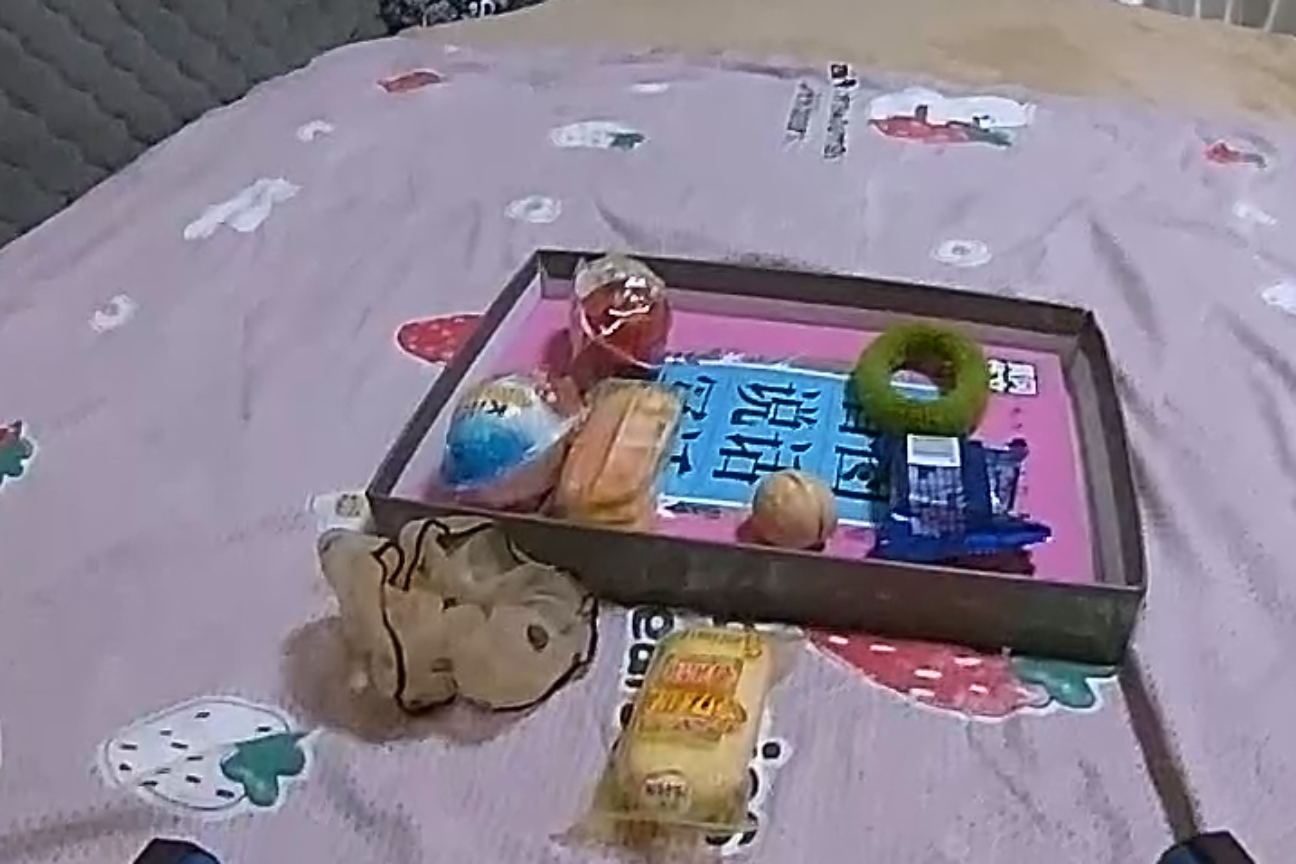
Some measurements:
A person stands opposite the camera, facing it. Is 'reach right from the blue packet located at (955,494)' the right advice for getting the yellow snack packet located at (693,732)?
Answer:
Yes
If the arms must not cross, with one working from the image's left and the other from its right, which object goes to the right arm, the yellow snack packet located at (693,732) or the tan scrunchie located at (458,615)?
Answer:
The yellow snack packet
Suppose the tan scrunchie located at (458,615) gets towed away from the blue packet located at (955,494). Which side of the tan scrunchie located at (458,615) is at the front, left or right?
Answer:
Left
